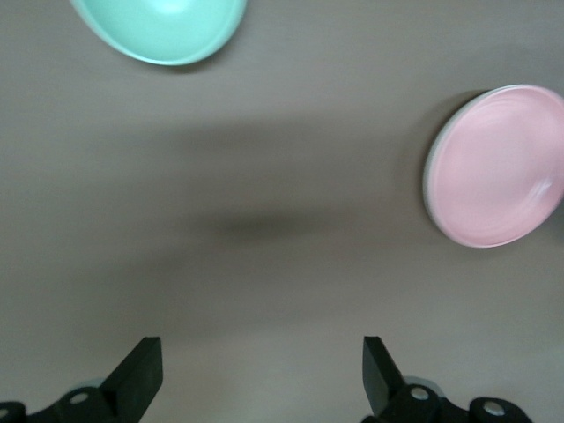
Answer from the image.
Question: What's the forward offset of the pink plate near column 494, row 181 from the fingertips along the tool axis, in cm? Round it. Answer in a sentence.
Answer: The approach-axis offset between the TCP and the pink plate is 28 cm.

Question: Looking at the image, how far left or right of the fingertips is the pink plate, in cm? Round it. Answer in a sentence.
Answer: Lining my fingers up with the pink plate takes a sideways move of 28 cm right.

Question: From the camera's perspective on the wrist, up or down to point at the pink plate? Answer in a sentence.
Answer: In my own camera frame, to point at the pink plate I have to go up.

